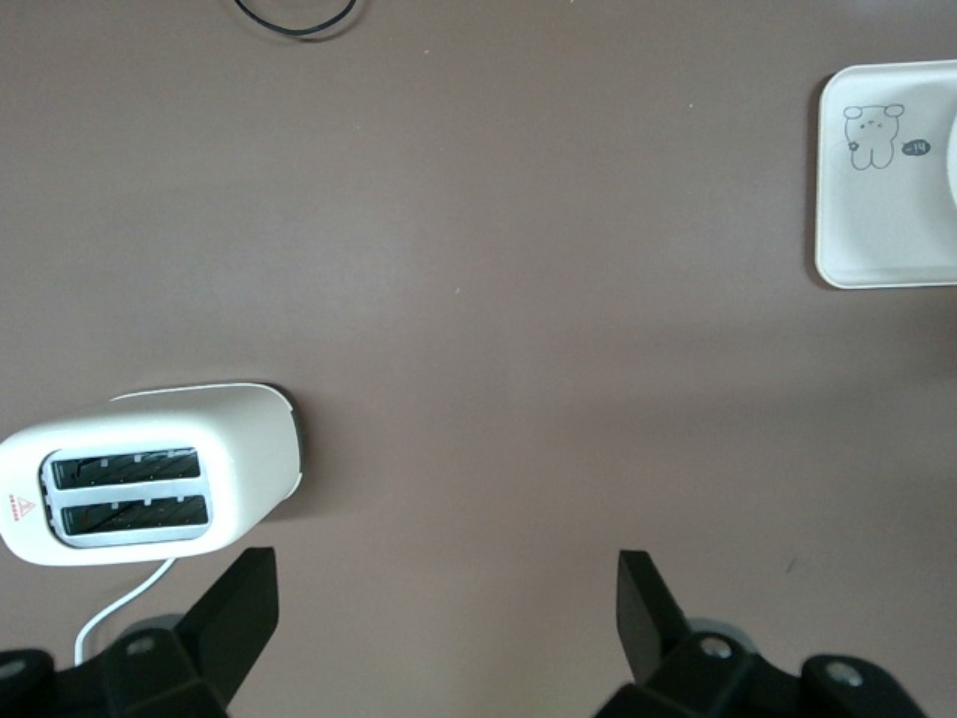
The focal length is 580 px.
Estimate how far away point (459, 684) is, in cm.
67.2
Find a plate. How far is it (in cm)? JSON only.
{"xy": [888, 115], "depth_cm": 58.5}
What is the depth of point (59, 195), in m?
0.617
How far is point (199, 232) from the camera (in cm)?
61.8
